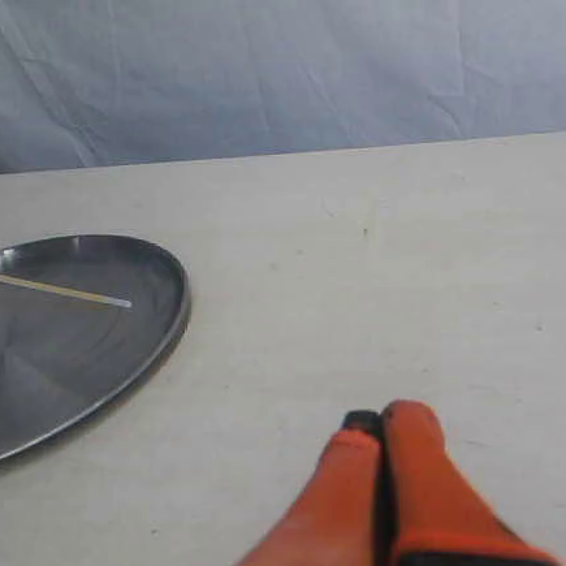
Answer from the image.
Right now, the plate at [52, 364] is 15.1 inches from the gripper tips.
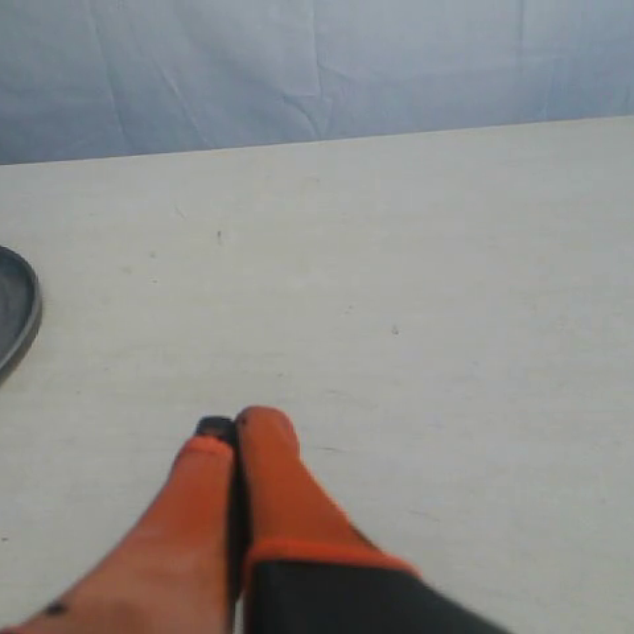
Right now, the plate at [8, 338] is 13.8 inches from the gripper tips.
